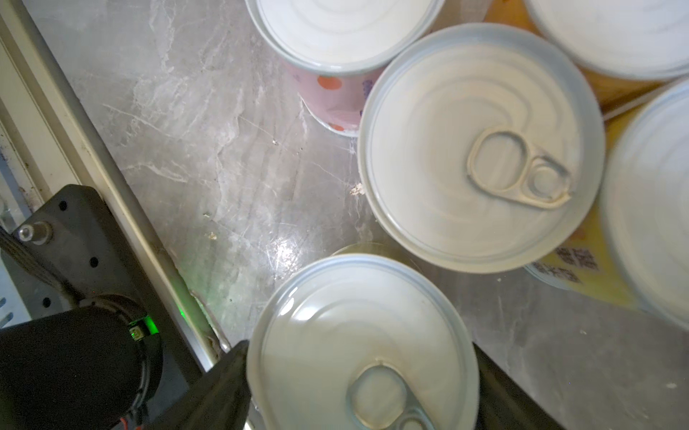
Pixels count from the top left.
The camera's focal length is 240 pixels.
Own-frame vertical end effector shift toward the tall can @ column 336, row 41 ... Up
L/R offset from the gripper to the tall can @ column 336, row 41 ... Left 0.6 cm
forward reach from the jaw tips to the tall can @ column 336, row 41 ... 3.8 cm
